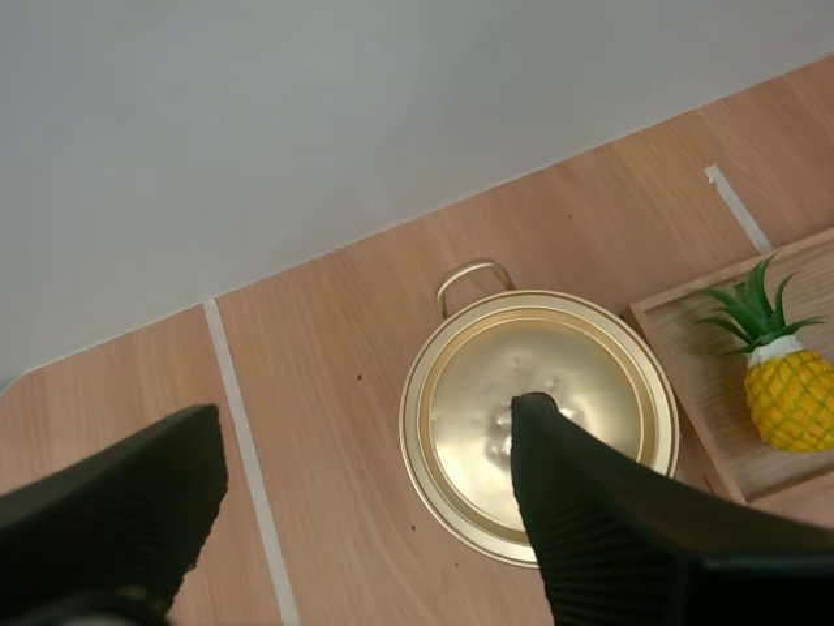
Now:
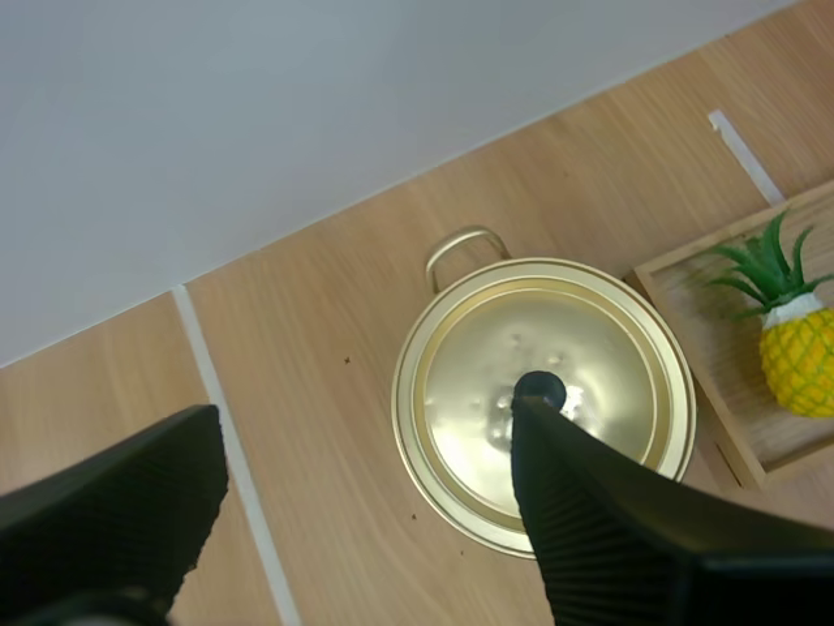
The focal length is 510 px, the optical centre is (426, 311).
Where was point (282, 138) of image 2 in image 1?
[315, 172]
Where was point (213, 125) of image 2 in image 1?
[257, 159]
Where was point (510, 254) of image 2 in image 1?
[514, 286]
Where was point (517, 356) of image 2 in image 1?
[517, 378]
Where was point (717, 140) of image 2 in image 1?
[712, 192]
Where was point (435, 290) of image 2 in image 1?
[444, 315]
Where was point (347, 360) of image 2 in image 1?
[359, 377]
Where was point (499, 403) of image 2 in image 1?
[498, 420]
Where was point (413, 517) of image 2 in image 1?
[413, 528]
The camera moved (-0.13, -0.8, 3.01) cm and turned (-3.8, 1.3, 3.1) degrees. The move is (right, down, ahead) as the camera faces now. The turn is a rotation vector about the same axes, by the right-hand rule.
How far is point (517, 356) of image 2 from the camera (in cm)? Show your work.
Match in image 1: (517, 378)
Lens distortion: small
Corrected for the turn = (517, 378) rotated by (3.8, -1.3, -3.1) degrees = (507, 339)
Shift in y = 339 - 356 = -17 px
Pixels from centre = 339 - 311 = 28 px
Depth = (focal length * move down - pixels from centre * move ahead) / shift = (510 * (-0.8) - 28 * 3.01) / (-17) = (-408 - 84.28) / (-17) = -492.28 / (-17) = 29.0 cm
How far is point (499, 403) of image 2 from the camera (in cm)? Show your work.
Match in image 1: (498, 420)
Lens distortion: small
Corrected for the turn = (498, 420) rotated by (3.8, -1.3, -3.1) degrees = (490, 381)
Shift in y = 381 - 403 = -22 px
Pixels from centre = 381 - 311 = 70 px
Depth = (focal length * move down - pixels from centre * move ahead) / shift = (510 * (-0.8) - 70 * 3.01) / (-22) = (-408 - 210.7) / (-22) = -618.7 / (-22) = 28.1 cm
